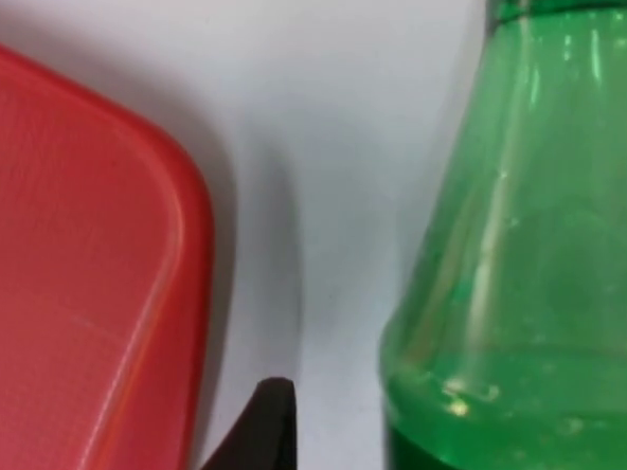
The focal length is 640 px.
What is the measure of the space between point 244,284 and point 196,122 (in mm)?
39

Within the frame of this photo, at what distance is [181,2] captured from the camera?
0.488ft

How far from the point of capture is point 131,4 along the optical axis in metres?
0.152

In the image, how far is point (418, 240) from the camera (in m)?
0.142

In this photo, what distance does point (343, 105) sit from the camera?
143 millimetres

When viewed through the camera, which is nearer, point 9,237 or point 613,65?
point 613,65

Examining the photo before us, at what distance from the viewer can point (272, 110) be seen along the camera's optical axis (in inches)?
5.78

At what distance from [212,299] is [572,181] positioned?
85mm

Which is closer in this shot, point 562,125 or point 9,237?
point 562,125

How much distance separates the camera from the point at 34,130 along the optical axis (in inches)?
6.00

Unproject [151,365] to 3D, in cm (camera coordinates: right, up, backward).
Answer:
(-3.8, -3.0, -15.0)

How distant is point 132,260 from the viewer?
151 millimetres

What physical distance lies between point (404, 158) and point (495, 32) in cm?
3.1

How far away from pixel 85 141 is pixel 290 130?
0.046 meters

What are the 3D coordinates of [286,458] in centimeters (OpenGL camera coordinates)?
(-0.4, -3.1, -8.9)

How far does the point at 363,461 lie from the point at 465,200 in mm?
65

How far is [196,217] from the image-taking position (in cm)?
13.6

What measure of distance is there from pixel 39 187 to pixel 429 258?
3.70 inches

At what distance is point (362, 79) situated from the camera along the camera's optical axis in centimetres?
14.1

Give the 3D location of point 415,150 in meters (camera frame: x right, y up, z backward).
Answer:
(0.022, 0.018, -0.140)
